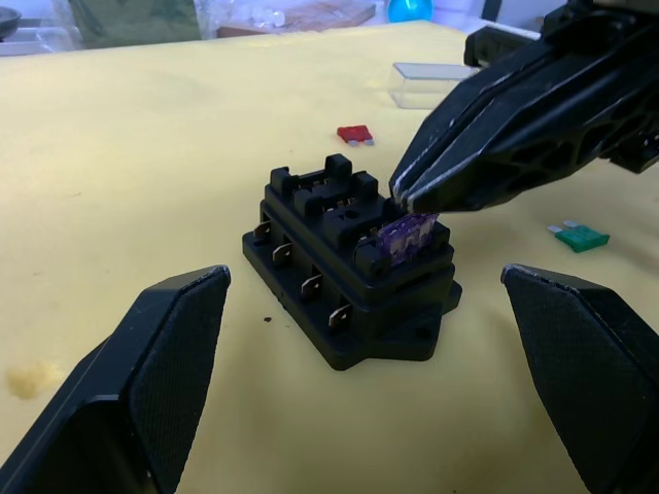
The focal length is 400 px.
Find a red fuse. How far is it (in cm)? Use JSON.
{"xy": [353, 133], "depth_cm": 25.0}
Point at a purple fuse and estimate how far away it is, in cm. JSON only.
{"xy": [404, 239], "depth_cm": 11.2}
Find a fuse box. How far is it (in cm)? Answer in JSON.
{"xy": [349, 274], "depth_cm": 11.4}
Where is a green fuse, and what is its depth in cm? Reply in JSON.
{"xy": [579, 239], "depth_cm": 16.8}
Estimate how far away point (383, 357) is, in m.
0.121
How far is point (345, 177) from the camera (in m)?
0.147
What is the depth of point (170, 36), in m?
0.430
